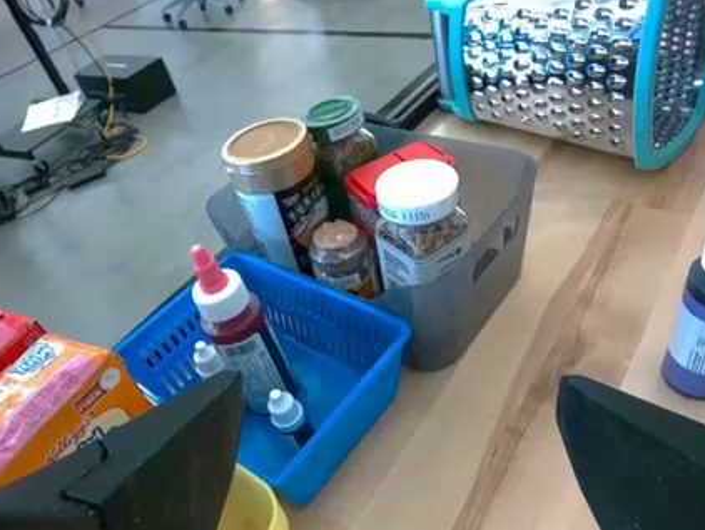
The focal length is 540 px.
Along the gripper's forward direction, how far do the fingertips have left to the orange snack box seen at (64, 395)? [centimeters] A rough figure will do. 9 centimeters
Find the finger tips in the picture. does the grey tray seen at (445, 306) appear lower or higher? higher
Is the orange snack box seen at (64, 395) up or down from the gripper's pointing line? down
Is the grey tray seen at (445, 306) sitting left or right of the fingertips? right
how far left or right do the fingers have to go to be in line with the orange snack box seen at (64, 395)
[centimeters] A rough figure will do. left 12 centimeters
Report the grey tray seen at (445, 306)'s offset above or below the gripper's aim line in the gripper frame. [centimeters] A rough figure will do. down 5 centimeters
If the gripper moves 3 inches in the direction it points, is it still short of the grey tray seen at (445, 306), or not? yep
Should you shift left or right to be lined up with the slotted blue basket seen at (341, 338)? left
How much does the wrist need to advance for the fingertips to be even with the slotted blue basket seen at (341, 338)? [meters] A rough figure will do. 0.21 meters
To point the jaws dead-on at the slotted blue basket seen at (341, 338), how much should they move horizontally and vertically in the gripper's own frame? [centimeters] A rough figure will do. left 2 centimeters and down 8 centimeters
